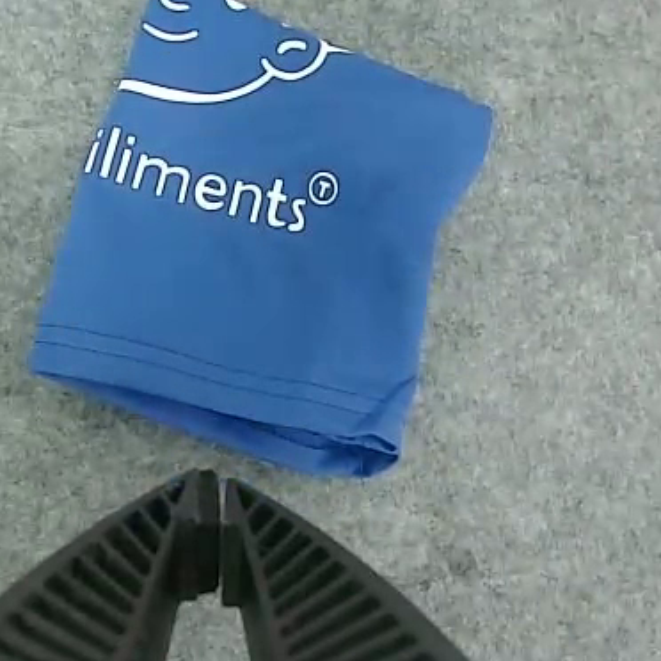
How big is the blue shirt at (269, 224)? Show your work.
True size: about 15.4 cm
Edges: (197, 435), (332, 45)
Apparent size = sqrt((332 - 197)^2 + (435 - 45)^2) = 413 px
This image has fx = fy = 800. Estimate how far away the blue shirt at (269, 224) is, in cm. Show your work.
Distance from the camera = focal length * true size / apparent size = 800 * 15.4 / 413 = 29.8 cm
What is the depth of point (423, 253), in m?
0.301
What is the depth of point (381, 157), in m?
0.300
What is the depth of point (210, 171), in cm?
28.4
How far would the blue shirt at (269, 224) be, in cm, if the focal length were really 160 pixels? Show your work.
Distance from the camera = focal length * true size / apparent size = 160 * 15.4 / 413 = 6.0 cm
